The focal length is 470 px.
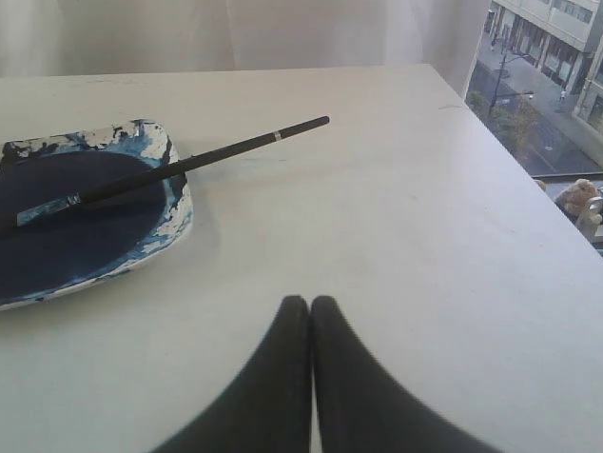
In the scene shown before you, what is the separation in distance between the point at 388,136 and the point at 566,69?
2.642 metres

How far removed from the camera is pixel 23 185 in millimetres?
433

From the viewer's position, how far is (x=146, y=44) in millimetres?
726

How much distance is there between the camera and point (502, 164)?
474 mm

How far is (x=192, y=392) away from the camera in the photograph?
10.76 inches

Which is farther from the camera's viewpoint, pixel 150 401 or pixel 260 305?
pixel 260 305

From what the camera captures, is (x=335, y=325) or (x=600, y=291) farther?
(x=600, y=291)

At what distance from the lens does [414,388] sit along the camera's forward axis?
0.275 meters

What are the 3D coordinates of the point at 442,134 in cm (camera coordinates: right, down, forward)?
(15.9, -10.3, 52.5)

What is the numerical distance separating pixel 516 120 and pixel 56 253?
91.69 inches

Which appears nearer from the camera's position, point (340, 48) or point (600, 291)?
point (600, 291)

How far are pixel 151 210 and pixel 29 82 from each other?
409 millimetres

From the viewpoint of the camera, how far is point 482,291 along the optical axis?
0.335 meters

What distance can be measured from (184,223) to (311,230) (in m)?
0.103

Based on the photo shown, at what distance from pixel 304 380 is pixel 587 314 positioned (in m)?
0.297

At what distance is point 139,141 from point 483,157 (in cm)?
35.5

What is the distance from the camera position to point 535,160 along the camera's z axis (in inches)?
77.82

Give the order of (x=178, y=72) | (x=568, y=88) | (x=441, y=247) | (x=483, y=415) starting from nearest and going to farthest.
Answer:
1. (x=483, y=415)
2. (x=441, y=247)
3. (x=178, y=72)
4. (x=568, y=88)

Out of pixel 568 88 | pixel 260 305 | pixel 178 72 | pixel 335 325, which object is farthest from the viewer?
pixel 568 88

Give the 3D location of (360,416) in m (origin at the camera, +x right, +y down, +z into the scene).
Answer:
(0.009, 0.027, 0.069)

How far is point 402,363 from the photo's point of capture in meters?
0.289

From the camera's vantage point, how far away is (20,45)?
722 millimetres

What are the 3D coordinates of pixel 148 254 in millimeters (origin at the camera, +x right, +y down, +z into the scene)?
(-109, 20, 337)
